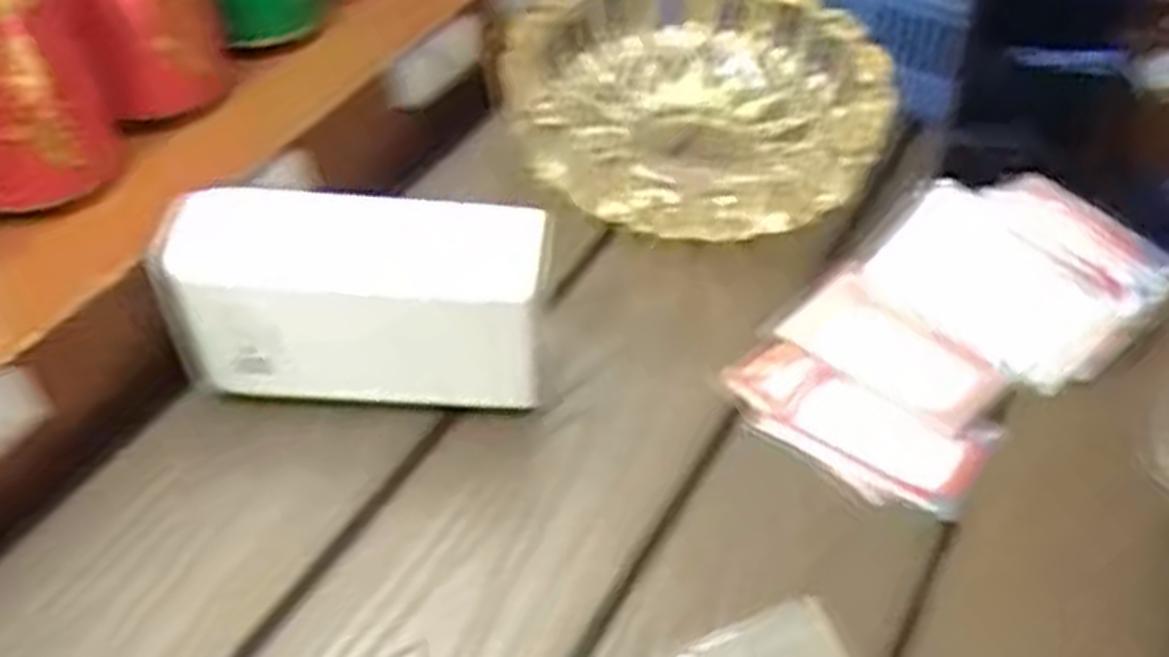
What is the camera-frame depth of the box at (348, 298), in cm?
44.5
